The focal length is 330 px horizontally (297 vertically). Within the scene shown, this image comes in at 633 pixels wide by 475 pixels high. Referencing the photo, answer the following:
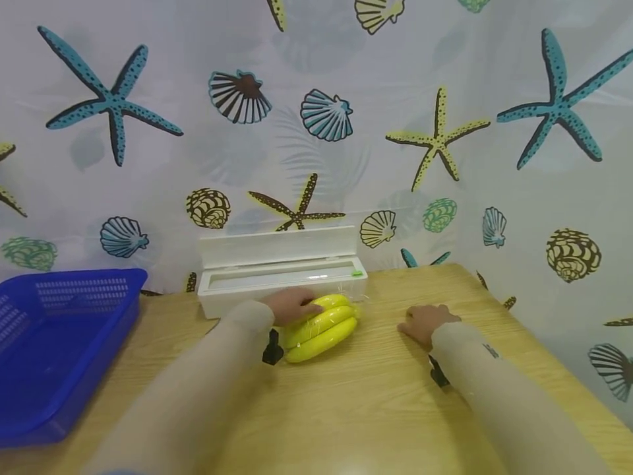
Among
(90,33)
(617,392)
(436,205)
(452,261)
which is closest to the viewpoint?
(90,33)

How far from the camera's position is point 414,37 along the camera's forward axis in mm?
545

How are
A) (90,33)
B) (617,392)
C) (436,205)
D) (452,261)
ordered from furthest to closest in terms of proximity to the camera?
(452,261) > (436,205) > (617,392) > (90,33)

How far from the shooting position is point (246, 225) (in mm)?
691

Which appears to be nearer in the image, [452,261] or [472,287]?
[472,287]

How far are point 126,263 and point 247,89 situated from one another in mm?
445

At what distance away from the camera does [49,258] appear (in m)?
0.67

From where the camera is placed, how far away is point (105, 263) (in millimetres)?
680

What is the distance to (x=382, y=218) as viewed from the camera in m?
0.74

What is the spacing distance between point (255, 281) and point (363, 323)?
0.24 m

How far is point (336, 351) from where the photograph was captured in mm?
603

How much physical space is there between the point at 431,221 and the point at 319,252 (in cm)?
27.5

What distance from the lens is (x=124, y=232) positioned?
64.1cm

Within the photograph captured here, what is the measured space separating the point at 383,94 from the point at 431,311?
449 mm

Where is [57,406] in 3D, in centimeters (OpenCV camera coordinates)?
(-32.6, 23.7, 43.2)

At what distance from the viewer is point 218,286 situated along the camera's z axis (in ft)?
2.23

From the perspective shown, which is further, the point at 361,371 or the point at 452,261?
the point at 452,261

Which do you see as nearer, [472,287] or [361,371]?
[361,371]

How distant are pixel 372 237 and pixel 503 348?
352mm

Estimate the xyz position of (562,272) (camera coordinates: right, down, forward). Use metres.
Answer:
(0.400, 0.063, 0.523)

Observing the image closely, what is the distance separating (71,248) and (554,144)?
0.86 m

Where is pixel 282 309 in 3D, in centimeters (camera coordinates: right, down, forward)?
(-5.3, 12.6, 52.7)

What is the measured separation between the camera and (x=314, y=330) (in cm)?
57.2
